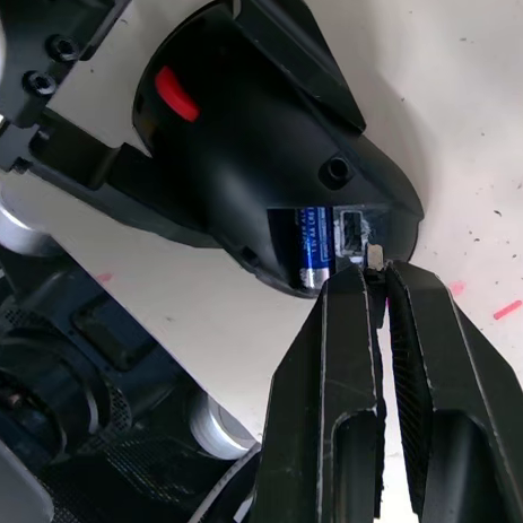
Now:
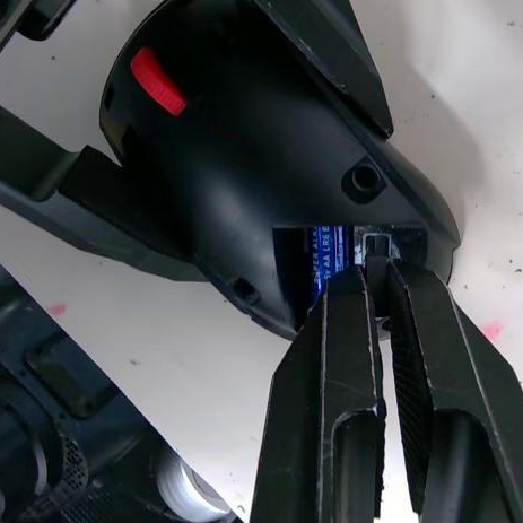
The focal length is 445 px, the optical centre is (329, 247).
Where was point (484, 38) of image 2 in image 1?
[440, 51]
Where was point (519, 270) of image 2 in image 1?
[477, 239]
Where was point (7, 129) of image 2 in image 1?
[67, 140]
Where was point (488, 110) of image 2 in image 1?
[446, 109]
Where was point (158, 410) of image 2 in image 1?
[190, 357]
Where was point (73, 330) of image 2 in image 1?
[118, 293]
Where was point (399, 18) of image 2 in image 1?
[371, 36]
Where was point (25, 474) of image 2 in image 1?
[80, 416]
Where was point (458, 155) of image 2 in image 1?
[423, 146]
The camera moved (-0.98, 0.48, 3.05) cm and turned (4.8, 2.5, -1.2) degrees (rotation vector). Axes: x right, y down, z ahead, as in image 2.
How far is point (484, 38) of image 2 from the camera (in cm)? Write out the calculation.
Same point in image 1: (440, 51)
Lens distortion: small
Corrected for the turn = (440, 51) rotated by (-4.8, -2.5, 1.2) degrees = (420, 98)
Shift in x = 420 − 484 = -64 px
Pixels from centre = 420 − 329 = 91 px
Depth = (focal length × move right − pixels from centre × move ahead) ÷ shift = (445 × (-0.98) − 91 × 3.05) ÷ (-64) = (-436.1 − 277.55) ÷ (-64) = -713.65 ÷ (-64) = 11.2 cm
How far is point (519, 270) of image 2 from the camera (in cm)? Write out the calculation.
Same point in image 1: (477, 239)
Lens distortion: small
Corrected for the turn = (477, 239) rotated by (-4.8, -2.5, 1.2) degrees = (456, 279)
Shift in x = 456 − 519 = -63 px
Pixels from centre = 456 − 329 = 127 px
Depth = (focal length × move right − pixels from centre × move ahead) ÷ shift = (445 × (-0.98) − 127 × 3.05) ÷ (-63) = (-436.1 − 387.35) ÷ (-63) = -823.45 ÷ (-63) = 13.1 cm
